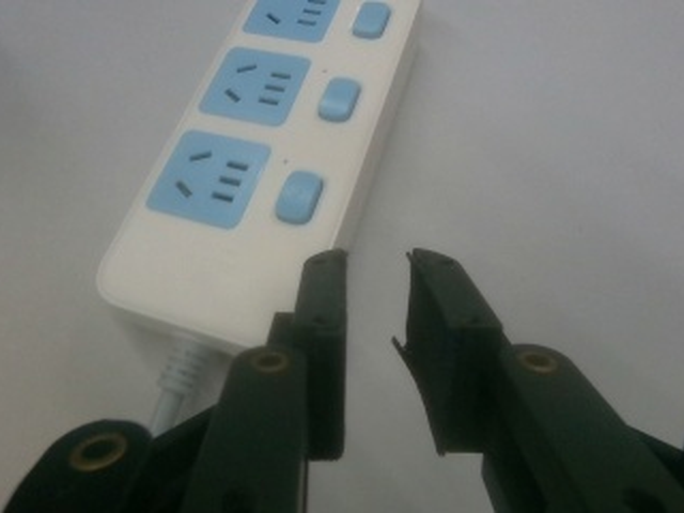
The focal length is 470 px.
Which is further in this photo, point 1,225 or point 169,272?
point 1,225

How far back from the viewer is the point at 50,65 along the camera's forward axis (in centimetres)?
22.7

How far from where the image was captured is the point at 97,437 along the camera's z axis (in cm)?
5.9

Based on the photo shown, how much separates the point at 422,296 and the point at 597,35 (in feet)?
0.63

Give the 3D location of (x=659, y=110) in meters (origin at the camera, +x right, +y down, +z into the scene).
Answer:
(0.132, -0.061, 0.193)

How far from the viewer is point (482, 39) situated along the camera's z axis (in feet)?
0.71

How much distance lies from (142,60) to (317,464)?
20.0 centimetres

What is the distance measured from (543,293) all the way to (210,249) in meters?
0.12

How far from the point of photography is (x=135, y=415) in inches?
6.11

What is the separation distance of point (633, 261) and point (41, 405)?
214 mm

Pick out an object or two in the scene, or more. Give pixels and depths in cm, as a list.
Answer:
- switch [300,197]: 14.9 cm

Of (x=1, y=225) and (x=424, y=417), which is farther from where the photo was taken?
(x=1, y=225)

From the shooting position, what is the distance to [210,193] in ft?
0.51

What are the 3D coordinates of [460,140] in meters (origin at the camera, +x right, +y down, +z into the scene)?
(0.049, -0.048, 0.193)

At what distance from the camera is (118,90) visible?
218 mm

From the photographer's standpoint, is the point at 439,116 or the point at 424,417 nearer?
the point at 424,417

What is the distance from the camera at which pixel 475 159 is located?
18.8cm

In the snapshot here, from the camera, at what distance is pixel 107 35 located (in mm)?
233
